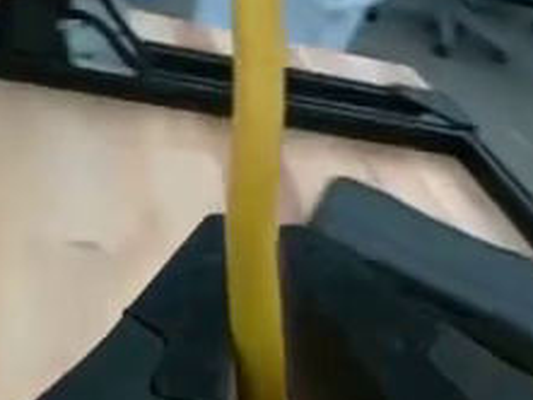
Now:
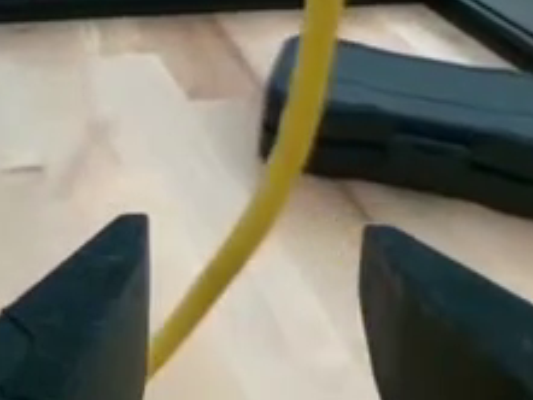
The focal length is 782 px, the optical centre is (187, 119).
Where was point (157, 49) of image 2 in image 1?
[214, 151]
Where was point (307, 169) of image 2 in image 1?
hidden
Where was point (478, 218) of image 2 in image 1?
hidden
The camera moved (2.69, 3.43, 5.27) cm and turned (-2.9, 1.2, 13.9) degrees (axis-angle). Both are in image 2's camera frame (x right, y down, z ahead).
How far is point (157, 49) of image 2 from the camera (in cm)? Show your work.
Match in image 1: (214, 151)
Lens distortion: small
With the camera's turn undone = (214, 151) rotated by (2.9, -1.2, -13.9) degrees = (200, 106)
Shift in y = 106 − 49 = 57 px
Pixels from centre = 106 − 119 = -13 px
Depth = (focal length × move down − pixels from centre × move ahead) ÷ shift = (782 × 3.43 − (-13) × 5.27) ÷ 57 = (2682.26 − (-68.51)) ÷ 57 = 2750.77 ÷ 57 = 48.3 cm
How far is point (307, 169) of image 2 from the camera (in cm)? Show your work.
Match in image 1: hidden, so can't triangulate
Estimated depth ≈ 37.3 cm
